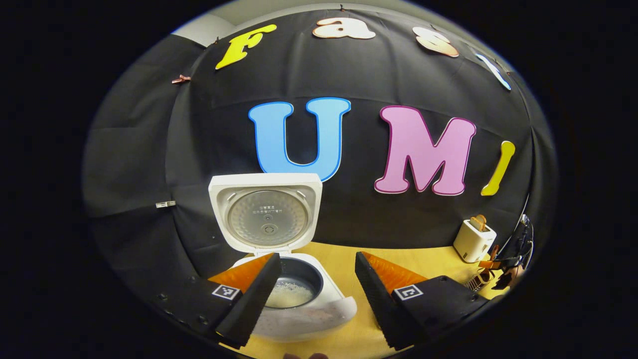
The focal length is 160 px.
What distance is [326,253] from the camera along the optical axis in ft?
2.023

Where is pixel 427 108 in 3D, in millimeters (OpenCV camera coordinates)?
(329, -256, 349)

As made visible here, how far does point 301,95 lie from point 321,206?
1.387ft

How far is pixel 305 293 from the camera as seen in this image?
1.089 feet

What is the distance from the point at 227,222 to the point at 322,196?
0.318 meters

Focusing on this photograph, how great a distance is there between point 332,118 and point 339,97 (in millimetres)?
76

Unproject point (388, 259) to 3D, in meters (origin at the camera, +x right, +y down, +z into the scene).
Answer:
(0.286, 0.352, 0.538)

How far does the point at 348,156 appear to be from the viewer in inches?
18.08

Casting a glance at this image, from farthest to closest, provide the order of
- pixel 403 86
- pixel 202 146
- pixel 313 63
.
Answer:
pixel 202 146
pixel 313 63
pixel 403 86

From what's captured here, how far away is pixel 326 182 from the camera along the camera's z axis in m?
0.505

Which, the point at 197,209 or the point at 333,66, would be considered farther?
the point at 197,209

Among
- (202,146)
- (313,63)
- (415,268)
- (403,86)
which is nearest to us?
(403,86)

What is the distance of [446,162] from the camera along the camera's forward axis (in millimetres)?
387

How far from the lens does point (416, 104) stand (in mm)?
354

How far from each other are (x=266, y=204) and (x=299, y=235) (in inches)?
5.55

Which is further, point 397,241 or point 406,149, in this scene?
point 397,241

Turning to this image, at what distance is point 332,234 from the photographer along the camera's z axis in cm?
60.5

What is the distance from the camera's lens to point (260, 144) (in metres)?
0.495

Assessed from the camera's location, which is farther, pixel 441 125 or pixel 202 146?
pixel 202 146

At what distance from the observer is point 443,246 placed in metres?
0.520

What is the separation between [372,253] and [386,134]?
0.529 meters

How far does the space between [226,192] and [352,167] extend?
35.2cm

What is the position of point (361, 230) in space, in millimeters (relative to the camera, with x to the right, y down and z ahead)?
(164, 201, 567)
